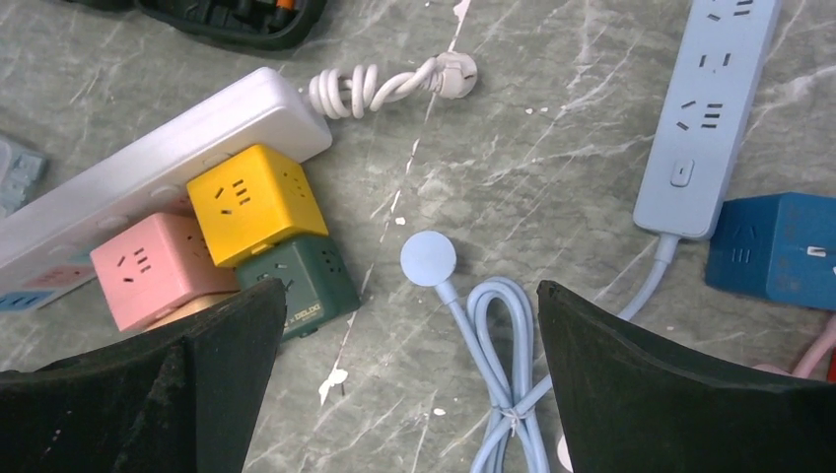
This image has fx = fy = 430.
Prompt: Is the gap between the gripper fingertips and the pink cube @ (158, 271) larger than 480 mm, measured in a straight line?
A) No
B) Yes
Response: A

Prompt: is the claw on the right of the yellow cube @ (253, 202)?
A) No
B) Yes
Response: B

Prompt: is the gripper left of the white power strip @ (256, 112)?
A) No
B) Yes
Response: A

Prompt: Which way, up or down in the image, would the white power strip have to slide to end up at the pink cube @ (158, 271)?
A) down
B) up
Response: A

